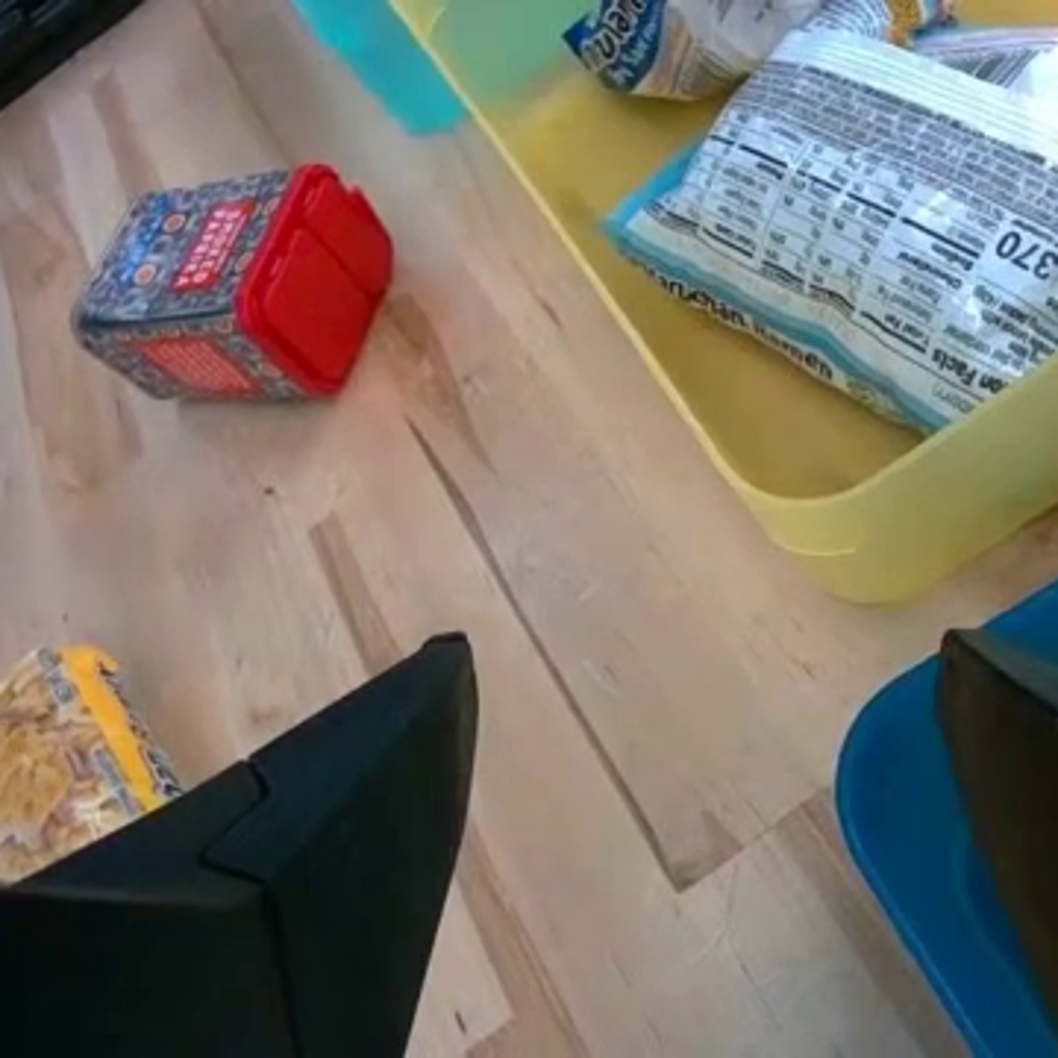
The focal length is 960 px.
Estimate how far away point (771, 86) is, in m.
0.230
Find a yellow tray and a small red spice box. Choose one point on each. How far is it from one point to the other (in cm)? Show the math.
Yellow tray: at (883, 504), depth ≈ 16.3 cm
Small red spice box: at (227, 304), depth ≈ 28.1 cm
Offset across the image ≈ 17.4 cm
Depth offset = 28.1 - 16.3 = 11.8 cm
Distance = √(offset across the image² + depth offset²) = √(17.4² + 11.8²) = 21.0 cm
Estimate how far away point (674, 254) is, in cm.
24.8
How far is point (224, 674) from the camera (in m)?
0.277
